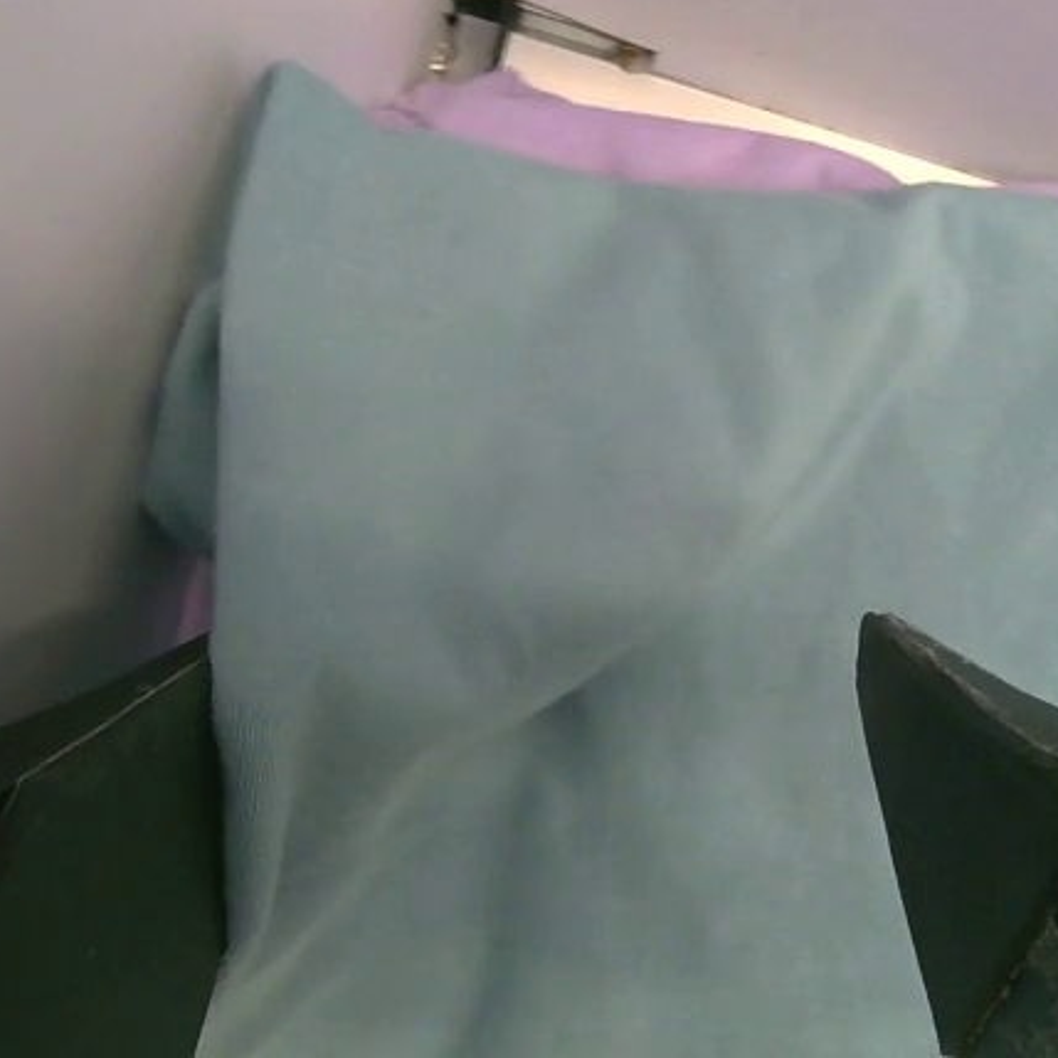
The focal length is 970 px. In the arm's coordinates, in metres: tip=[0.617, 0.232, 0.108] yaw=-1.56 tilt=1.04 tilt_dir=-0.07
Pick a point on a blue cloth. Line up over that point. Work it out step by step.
Blue cloth: at (575, 459)
Spot straight below the gripper: (571, 633)
Error right in the picture: about 0.000 m
Error up in the picture: about 0.029 m
Picture right, in the arm's axes = (cos(yaw), sin(yaw)) = (cos(-1.56), sin(-1.56)) = (0.011, -1.000)
Picture up, in the arm's axes = (-sin(yaw), cos(yaw)) = (1.000, 0.011)
Move = error right * picture right + error up * picture up = 0.000 * (0.011, -1.000) + 0.029 * (1.000, 0.011) = (0.029, 0.000) m
New position = tip + move = (0.617, 0.232) + (0.029, 0.000) = (0.646, 0.232) m
Distance to move = sqrt(0.029^2 + 0.000^2) = 0.029 m
Lined up to begin with (within 0.02 m)? 0.029 >= 0.02, so no
